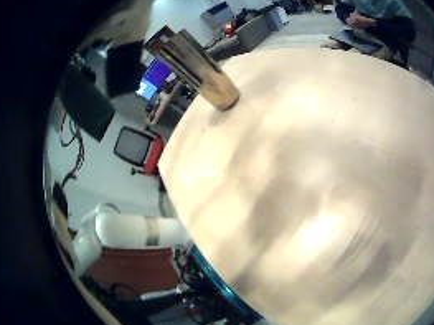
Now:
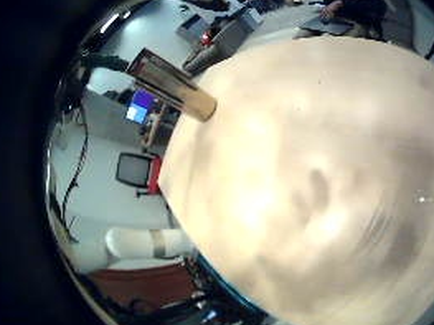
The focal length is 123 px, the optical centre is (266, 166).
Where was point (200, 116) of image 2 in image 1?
[220, 103]
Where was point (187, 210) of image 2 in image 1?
[188, 201]
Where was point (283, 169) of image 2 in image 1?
[306, 177]
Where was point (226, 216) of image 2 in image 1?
[235, 217]
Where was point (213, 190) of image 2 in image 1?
[223, 186]
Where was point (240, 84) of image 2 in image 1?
[266, 80]
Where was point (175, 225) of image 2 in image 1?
[166, 210]
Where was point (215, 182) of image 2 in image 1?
[226, 178]
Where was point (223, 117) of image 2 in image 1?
[244, 111]
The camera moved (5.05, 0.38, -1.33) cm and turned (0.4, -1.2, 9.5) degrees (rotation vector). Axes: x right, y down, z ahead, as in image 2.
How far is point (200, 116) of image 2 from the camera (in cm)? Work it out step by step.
In image 1: (220, 103)
Lens distortion: too large to triangulate
Depth ≈ 37.7 cm
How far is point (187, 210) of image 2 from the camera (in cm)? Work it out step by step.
In image 1: (188, 201)
Lens distortion: too large to triangulate
Depth ≈ 35.9 cm
